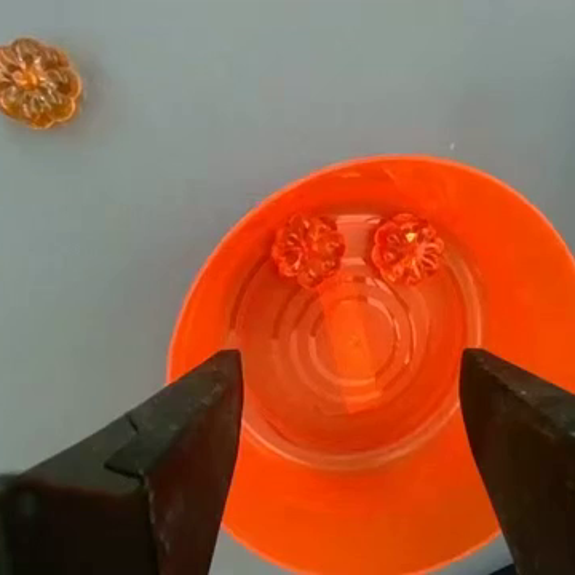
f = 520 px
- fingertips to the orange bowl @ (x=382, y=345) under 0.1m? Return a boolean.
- True
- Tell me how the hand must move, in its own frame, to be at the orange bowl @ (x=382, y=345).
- Right by 0.017m; down by 0.026m; forward by 0.065m
